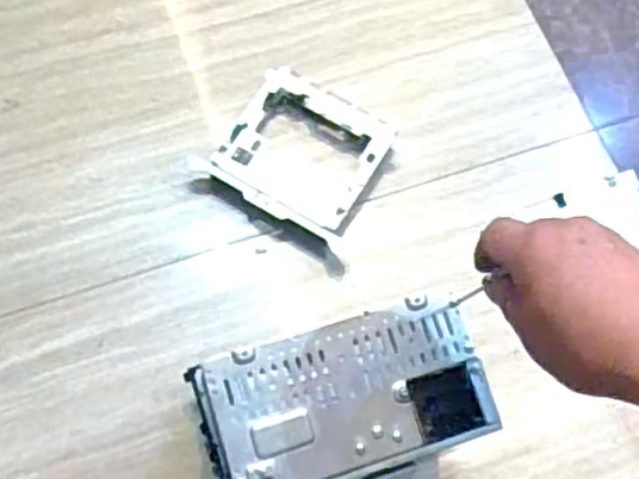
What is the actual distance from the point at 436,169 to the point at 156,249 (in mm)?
291

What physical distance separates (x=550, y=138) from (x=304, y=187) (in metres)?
0.27

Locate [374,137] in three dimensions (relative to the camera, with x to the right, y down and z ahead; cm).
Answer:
(5.5, -10.2, 78.9)

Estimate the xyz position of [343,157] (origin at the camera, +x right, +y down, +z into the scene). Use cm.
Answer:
(2.5, -8.2, 79.3)

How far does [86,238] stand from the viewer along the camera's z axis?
0.77 meters

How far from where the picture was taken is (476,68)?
0.86m

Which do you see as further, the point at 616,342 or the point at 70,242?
the point at 70,242

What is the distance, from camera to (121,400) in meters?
0.70

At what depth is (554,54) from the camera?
86.3 centimetres

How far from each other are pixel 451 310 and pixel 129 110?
17.81 inches

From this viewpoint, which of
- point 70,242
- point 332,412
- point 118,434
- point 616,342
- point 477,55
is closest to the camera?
point 616,342

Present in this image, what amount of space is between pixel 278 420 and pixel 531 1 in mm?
607

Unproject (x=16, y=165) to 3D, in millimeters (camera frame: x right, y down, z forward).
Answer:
(-305, -75, 801)

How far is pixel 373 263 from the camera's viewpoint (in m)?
0.77

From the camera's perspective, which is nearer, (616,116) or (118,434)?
(118,434)

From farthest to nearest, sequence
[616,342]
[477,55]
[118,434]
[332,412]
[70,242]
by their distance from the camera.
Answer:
[477,55] > [70,242] > [118,434] > [332,412] > [616,342]

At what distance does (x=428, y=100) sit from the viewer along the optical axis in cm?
83.7

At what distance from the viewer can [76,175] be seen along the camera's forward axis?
31.50 inches

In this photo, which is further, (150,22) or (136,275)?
(150,22)

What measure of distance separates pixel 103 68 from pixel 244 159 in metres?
0.21

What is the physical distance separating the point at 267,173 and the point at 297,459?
13.27 inches

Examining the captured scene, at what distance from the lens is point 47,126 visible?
822 mm

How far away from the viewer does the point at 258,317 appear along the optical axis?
0.74m
